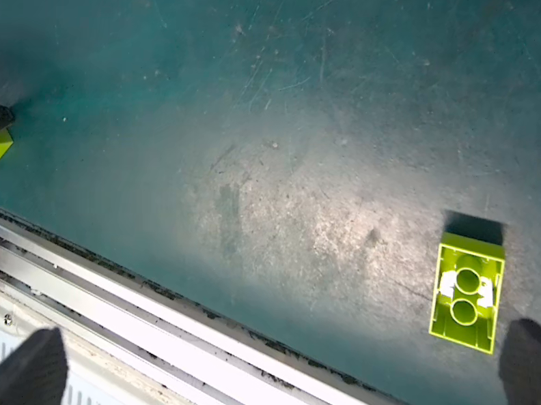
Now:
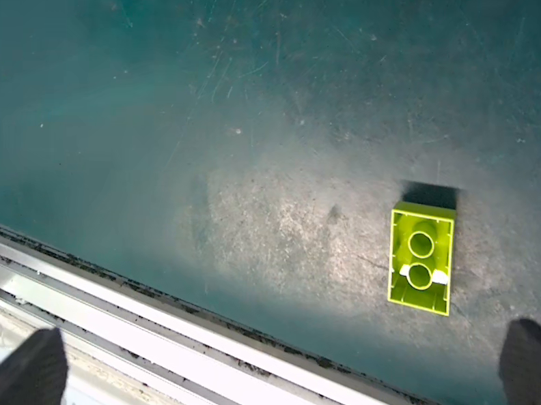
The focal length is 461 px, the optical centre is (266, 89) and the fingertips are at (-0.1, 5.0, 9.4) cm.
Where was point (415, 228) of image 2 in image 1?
[462, 263]
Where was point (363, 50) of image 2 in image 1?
[415, 74]
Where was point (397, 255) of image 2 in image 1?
[442, 289]
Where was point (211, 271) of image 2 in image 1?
[239, 282]
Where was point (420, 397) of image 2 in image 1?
out of view
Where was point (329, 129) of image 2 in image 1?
[373, 152]
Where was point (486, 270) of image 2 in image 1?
[530, 308]
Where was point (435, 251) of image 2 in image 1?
[481, 288]
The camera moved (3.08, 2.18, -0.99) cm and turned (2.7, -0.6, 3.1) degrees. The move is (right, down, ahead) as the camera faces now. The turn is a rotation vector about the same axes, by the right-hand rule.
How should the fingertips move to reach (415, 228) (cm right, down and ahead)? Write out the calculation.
Same point in image 1: (462, 263)
Lens distortion: small
Corrected for the turn = (462, 263) rotated by (-2.7, 0.6, -3.1) degrees = (481, 278)
Disparity in x = 481 - 415 = 66 px
Pixels from centre = 481 - 266 = 215 px
Depth = (focal length * move right - pixels from centre * move ahead) / disparity = (461 * 3.08 - 215 * (-0.99)) / 66 = (1419.88 - (-212.85)) / 66 = 1632.73 / 66 = 24.7 cm
Right of the camera ~ 8.0 cm
Down from the camera ~ 7.0 cm
Offset = (right, down, depth) - fingertips = (8.0, 7.0, 24.7) - (-0.1, 5.0, 9.4) = (8.1, 2.0, 15.3) cm
Is that point where the fingertips would close? no
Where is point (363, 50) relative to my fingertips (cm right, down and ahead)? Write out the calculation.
Same point in image 1: (415, 74)
Lens distortion: small
Corrected for the turn = (415, 74) rotated by (-2.7, 0.6, -3.1) degrees = (420, 88)
Disparity in x = 420 - 363 = 57 px
Pixels from centre = 420 - 266 = 154 px
Depth = (focal length * move right - pixels from centre * move ahead) / disparity = (461 * 3.08 - 154 * (-0.99)) / 57 = (1419.88 - (-152.46)) / 57 = 1572.34 / 57 = 27.6 cm
Right of the camera = (x - centre x) * depth / focal length = (363 - 266) * 27.6 / 461 = 5.8 cm
Down from the camera = (y - centre y) * depth / focal length = (50 - 89) * 27.6 / 461 = -2.3 cm
Offset = (right, down, depth) - fingertips = (5.8, -2.3, 27.6) - (-0.1, 5.0, 9.4) = (5.9, -7.3, 18.2) cm
Is that point where the fingertips would close? no
